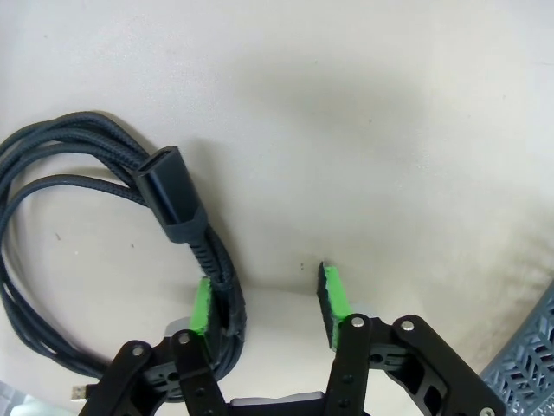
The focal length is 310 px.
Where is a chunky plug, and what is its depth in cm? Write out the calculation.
Location: (174, 196)
Endpoints: (149, 207), (194, 186)
Size in pixels = sqrt((194 - 149)^2 + (207 - 186)^2) = 50 px
True size: about 1.7 cm
Distance from the camera = focal length * true size / size in pixels = 310 * 1.7 / 50 = 10.5 cm
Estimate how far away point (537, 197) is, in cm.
15.3
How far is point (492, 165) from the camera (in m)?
0.140
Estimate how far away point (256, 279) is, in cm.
15.4
